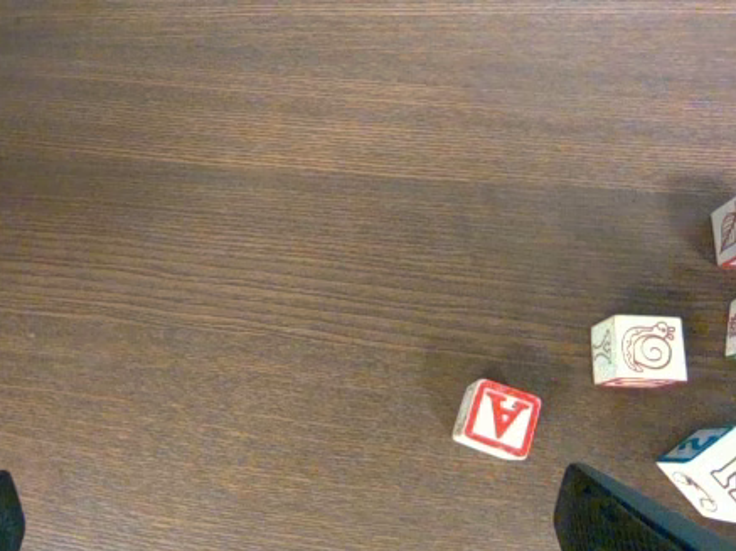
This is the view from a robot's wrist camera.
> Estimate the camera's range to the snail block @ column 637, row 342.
26.0 cm
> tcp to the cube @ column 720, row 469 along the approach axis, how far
11.4 cm
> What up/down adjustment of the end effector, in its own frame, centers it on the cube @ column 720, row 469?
down: 9.9 cm
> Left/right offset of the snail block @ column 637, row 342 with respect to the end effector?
right: 16.6 cm
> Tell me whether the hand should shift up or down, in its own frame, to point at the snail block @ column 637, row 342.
down
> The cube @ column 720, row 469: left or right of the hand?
right
